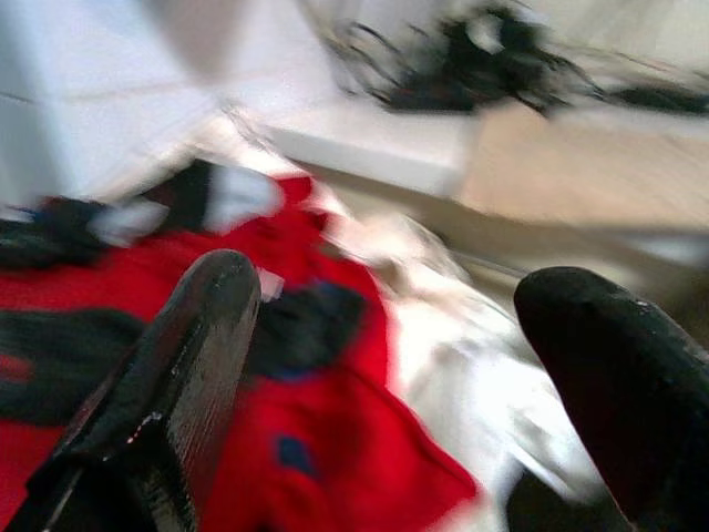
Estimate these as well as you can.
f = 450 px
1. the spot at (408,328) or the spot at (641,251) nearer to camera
The spot at (408,328)
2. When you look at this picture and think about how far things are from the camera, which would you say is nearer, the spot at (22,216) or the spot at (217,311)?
The spot at (217,311)
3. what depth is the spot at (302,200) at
37.3 cm
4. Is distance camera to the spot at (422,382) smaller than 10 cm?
Nope
